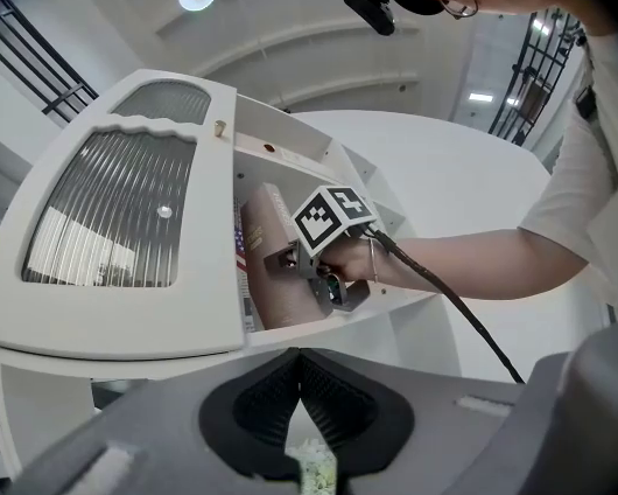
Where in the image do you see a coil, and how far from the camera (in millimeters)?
I can't spot any coil.
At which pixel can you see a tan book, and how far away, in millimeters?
column 276, row 277, 306 millimeters
